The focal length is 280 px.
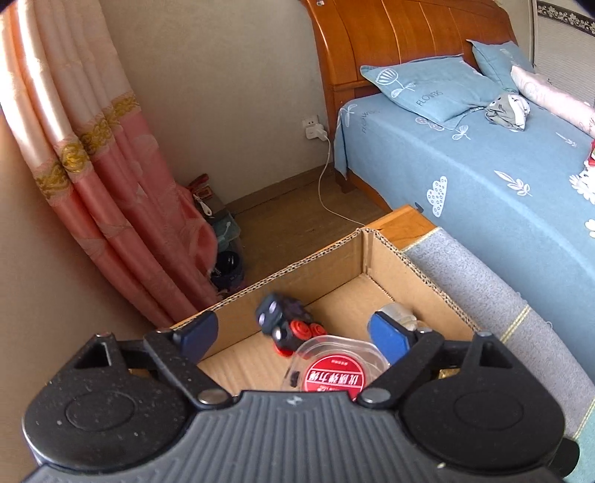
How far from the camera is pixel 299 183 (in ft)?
4.538

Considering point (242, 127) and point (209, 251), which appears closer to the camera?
point (209, 251)

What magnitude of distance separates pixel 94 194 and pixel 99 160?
0.081m

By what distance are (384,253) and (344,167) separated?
98.5 cm

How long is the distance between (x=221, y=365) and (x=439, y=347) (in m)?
0.219

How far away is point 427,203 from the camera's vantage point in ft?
2.547

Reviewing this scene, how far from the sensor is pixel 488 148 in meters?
0.634

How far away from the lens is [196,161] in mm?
1095

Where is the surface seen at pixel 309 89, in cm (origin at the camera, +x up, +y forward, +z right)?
(71.9, 110.2, 7.1)

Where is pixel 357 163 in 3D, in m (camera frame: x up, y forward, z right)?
(0.347, 1.068, 0.256)

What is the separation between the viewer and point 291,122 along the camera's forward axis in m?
1.174

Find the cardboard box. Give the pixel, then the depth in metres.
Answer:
(334, 256), 0.252 metres

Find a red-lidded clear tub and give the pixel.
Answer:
(331, 370)

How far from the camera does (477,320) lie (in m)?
0.236

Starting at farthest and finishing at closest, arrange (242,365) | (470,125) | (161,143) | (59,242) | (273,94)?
(273,94), (161,143), (470,125), (59,242), (242,365)

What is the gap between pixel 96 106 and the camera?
1.328 ft

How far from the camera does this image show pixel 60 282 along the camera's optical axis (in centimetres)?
36.3

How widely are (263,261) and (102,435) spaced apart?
1.063 m

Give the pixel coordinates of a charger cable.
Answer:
[319, 191]

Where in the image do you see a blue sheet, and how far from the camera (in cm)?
(502, 178), 53.6 cm

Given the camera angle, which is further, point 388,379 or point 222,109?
point 222,109
